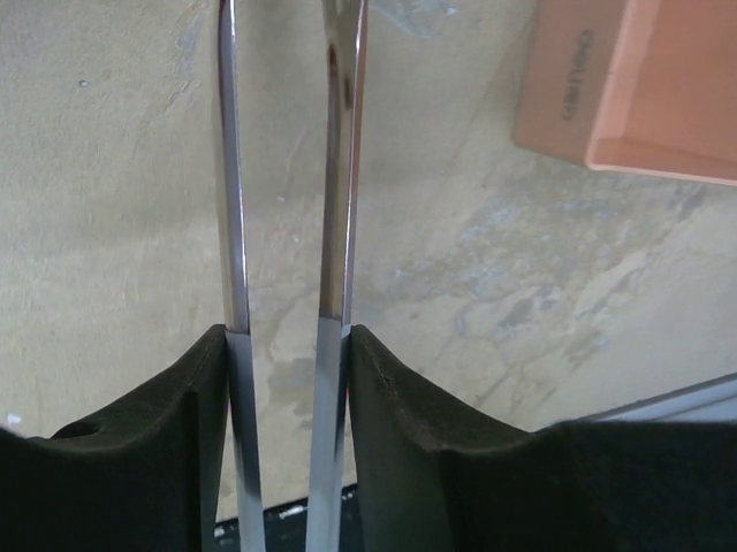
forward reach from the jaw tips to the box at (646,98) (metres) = 0.120
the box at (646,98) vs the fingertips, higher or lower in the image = higher
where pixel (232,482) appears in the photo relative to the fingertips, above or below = below
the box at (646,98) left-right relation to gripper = right
